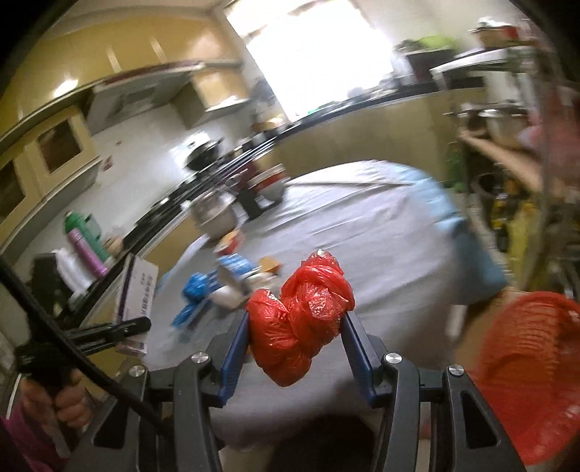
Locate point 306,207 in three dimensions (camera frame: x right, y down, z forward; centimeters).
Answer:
(3.5, -13.1, 60.4)

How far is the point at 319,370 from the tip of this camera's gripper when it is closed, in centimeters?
13.9

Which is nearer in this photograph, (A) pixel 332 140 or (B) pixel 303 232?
(B) pixel 303 232

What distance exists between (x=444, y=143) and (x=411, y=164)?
1.014ft

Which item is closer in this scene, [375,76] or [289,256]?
[289,256]

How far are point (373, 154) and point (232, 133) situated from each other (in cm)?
146.5

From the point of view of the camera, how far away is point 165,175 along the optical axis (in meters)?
1.402

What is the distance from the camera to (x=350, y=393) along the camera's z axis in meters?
0.194

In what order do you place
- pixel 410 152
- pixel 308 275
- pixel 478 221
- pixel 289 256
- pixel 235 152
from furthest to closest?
pixel 235 152, pixel 410 152, pixel 478 221, pixel 289 256, pixel 308 275

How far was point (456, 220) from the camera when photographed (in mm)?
285

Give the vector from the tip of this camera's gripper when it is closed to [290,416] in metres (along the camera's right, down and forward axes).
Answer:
(-0.004, 0.139, 0.069)

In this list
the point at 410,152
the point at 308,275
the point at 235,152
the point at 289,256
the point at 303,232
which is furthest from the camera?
the point at 235,152

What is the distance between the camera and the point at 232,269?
35.7 cm

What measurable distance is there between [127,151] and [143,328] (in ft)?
5.179

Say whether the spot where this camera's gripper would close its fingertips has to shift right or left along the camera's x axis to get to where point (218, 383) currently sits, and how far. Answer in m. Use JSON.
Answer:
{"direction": "left", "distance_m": 0.030}

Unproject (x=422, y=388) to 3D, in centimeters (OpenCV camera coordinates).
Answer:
(4.9, 5.1, 6.3)

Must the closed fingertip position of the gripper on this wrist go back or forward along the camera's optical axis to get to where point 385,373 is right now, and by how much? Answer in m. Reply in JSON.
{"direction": "back", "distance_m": 0.056}

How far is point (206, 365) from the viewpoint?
0.074m

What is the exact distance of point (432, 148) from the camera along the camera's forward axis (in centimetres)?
120.9

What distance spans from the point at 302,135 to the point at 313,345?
1.723m

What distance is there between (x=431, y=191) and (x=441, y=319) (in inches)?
11.73

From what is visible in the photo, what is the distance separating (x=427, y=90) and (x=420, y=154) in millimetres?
485

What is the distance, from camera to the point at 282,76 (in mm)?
1725

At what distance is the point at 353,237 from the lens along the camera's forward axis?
0.394 metres

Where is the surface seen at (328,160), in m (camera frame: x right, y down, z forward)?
(0.271, -0.723, 1.584)

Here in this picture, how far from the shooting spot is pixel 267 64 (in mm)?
1641

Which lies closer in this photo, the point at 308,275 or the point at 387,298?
the point at 308,275
